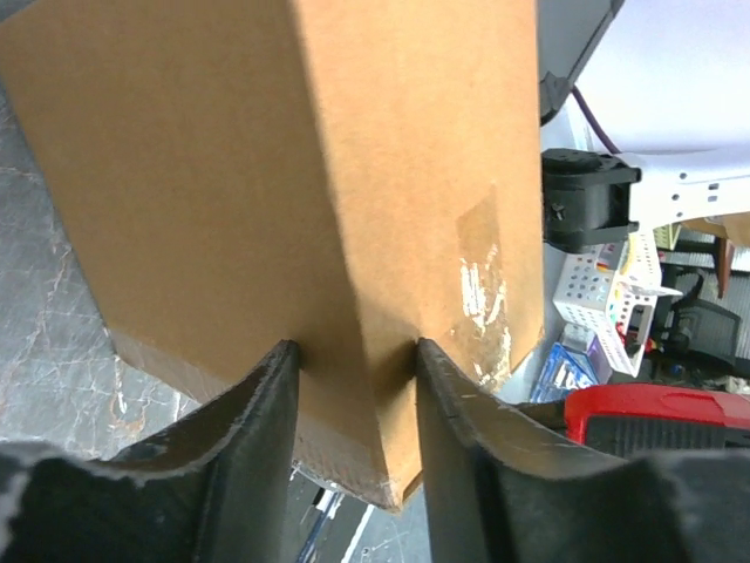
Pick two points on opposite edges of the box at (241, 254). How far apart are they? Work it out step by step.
Physical size ≈ 20.9 cm
Endpoints: (76, 254), (540, 254)
Size in pixels = 540 − 76 = 464 px
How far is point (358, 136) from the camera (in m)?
0.113
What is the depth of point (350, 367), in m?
0.131
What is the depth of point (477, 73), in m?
0.146
